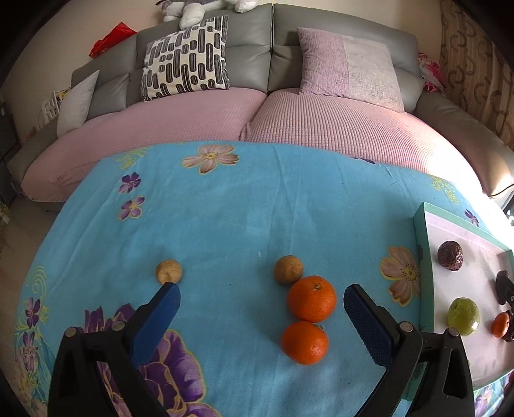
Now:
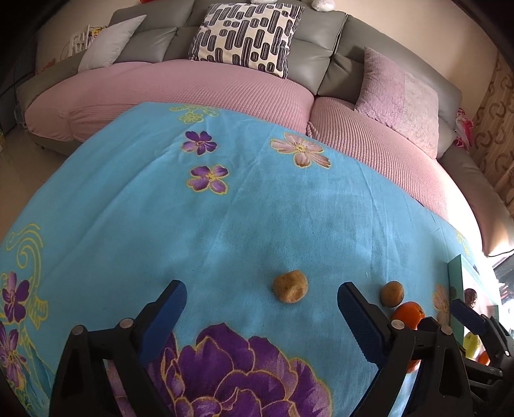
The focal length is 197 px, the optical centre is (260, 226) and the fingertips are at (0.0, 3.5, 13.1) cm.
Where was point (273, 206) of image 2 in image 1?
[170, 215]
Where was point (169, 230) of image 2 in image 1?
[106, 250]
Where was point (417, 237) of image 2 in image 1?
[353, 199]
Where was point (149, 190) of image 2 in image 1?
[97, 228]
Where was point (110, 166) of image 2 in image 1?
[78, 218]
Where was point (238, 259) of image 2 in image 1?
[141, 260]
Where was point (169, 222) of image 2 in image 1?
[106, 245]
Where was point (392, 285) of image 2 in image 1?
[280, 260]
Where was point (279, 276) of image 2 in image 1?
[157, 265]
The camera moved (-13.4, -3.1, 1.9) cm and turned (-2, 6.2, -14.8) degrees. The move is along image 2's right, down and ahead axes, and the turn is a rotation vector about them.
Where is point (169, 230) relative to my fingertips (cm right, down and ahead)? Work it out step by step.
In image 1: (106, 250)
Lens distortion: too large to triangulate
Depth by eye ≈ 14.3 cm
Right of the camera ≈ -7.1 cm
Down from the camera ≈ 0.3 cm
Offset = (right, down, depth) - fingertips = (-7.1, 0.3, 14.3) - (0.0, 3.5, 13.1) = (-7.1, -3.2, 1.2) cm
Between the fingers? no
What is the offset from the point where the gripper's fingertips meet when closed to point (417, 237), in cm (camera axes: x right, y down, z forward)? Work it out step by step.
In image 1: (353, 199)
Lens distortion: too large to triangulate
Depth by eye ≈ 22.4 cm
Right of the camera ≈ 23.3 cm
Down from the camera ≈ 1.7 cm
Offset = (right, down, depth) - fingertips = (23.3, 1.7, 22.4) - (0.0, 3.5, 13.1) = (23.3, -1.8, 9.3) cm
Between the fingers? no
